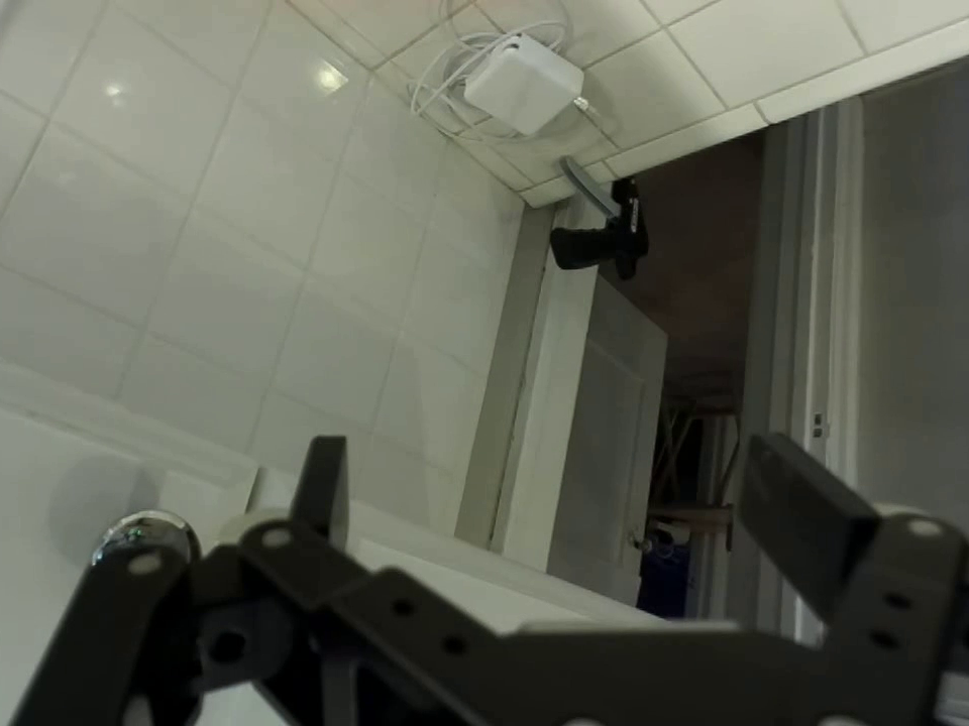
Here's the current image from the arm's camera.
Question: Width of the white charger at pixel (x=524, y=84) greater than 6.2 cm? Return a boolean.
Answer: True

